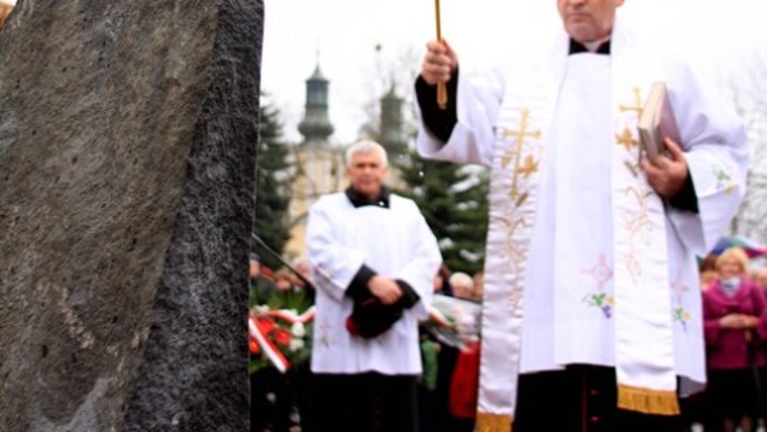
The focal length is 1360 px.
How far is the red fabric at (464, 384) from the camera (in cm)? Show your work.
Edges: (467, 342), (462, 419)
Real size: about 37.6 cm
Apparent size = sqrt((467 - 462)^2 + (419 - 342)^2) = 77 px
Distance from the camera = focal length * real size / apparent size = 1360 * 37.6 / 77 = 664.1 cm
